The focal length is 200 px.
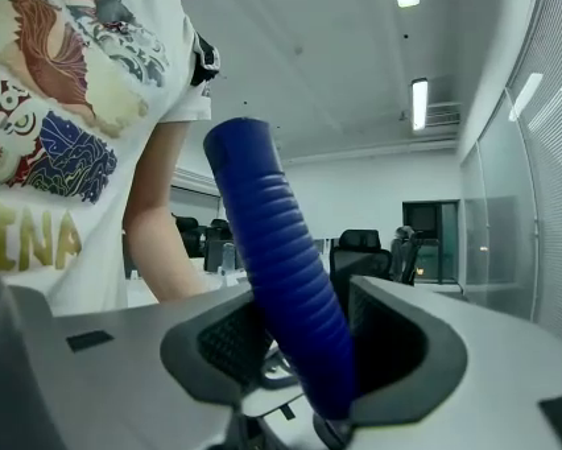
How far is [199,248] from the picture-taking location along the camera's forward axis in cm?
292.5

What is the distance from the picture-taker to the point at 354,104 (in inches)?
134.53

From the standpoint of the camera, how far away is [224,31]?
6.472ft

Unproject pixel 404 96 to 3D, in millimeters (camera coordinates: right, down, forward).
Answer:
(2379, -2419, 2878)

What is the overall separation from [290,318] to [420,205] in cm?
493.9

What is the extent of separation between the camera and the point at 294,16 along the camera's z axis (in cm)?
171.1

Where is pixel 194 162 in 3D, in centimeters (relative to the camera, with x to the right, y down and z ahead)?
(-209.7, -140.2, 449.6)

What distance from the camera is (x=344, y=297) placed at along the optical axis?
1663 millimetres

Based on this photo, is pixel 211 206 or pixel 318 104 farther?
pixel 211 206

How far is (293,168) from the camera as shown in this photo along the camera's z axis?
5.469m

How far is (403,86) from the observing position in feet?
8.595

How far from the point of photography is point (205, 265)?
163.1 centimetres

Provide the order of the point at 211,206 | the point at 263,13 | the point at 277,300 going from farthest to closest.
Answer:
the point at 211,206, the point at 263,13, the point at 277,300

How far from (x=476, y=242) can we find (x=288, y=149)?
4976 millimetres

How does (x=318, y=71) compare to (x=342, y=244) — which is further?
(x=318, y=71)

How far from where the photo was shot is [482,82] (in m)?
1.250

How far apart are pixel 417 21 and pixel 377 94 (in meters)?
1.593

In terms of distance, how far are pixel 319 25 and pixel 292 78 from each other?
3.320 ft

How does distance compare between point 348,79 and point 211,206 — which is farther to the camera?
point 211,206

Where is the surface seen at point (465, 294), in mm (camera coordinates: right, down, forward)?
(3360, 1528, 2867)

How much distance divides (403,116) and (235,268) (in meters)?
3.261

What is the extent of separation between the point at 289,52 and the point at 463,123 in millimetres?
3280

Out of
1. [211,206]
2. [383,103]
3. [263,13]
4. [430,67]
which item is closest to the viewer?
[263,13]
